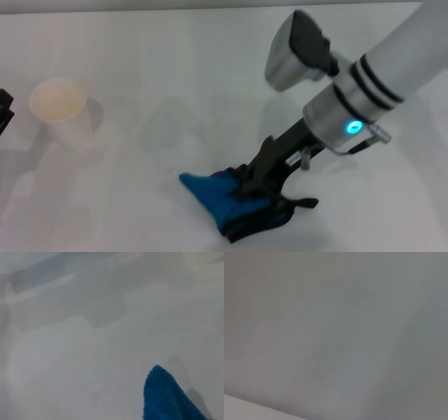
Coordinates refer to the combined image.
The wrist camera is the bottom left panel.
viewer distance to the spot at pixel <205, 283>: 11in
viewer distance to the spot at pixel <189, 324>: 10in
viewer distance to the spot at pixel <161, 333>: 10in
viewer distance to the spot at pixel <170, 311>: 11in
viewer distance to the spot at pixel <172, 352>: 10in
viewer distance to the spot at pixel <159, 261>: 12in
